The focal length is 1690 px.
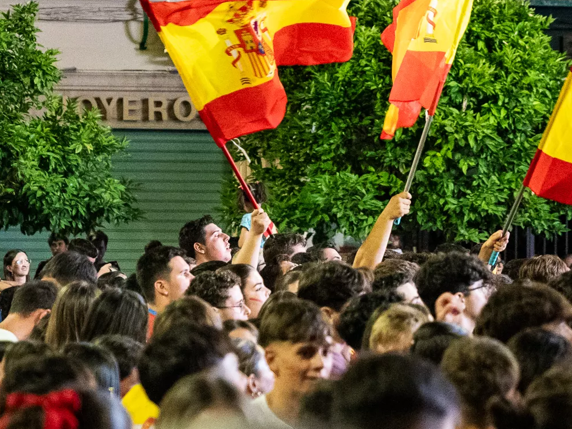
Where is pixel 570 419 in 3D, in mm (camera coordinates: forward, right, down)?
(3792, 647, 467)

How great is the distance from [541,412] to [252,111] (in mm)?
8163

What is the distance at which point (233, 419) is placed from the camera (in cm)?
162

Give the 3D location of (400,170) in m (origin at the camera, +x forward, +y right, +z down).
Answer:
(15.67, 1.07, -0.41)

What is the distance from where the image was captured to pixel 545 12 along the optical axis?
19.2 meters

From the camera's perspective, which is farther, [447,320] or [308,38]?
[308,38]

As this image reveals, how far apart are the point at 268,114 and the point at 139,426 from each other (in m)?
6.53

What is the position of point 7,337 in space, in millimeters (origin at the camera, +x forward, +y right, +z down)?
(6483, -1049, 468)

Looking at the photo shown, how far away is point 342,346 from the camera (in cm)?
612

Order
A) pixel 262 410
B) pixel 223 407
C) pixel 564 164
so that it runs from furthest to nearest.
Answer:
pixel 564 164 → pixel 262 410 → pixel 223 407

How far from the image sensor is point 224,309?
7.72 metres

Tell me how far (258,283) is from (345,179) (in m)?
6.49

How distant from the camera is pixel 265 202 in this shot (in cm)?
1671

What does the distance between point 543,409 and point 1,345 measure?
7.98ft

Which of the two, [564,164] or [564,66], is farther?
[564,66]

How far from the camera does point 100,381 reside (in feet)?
15.5

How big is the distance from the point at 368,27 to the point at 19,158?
351 centimetres

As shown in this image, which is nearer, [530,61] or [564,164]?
[564,164]

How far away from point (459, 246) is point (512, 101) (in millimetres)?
4100

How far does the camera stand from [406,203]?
11.0 metres

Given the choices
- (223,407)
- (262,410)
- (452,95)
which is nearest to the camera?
(223,407)

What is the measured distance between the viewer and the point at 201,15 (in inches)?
474

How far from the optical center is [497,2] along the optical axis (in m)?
16.3
